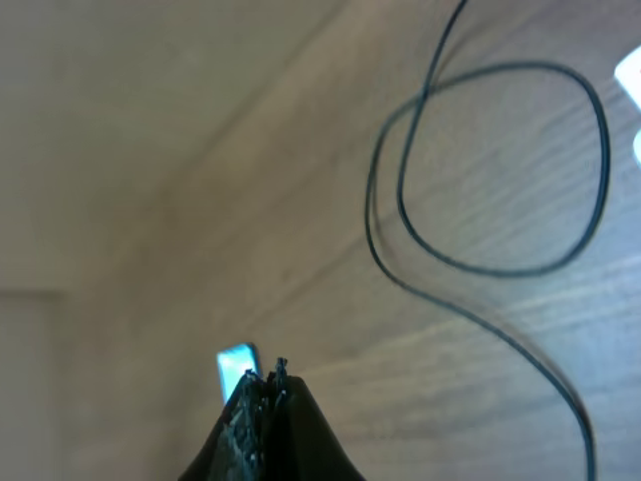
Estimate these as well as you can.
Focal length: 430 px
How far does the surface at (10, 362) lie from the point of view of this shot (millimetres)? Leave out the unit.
963
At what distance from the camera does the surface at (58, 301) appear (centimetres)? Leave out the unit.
108.3
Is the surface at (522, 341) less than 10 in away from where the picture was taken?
no
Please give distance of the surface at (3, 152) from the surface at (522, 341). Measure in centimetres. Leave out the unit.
67.2
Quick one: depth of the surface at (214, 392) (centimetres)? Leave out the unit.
60.7
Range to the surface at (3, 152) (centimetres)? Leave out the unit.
56.7
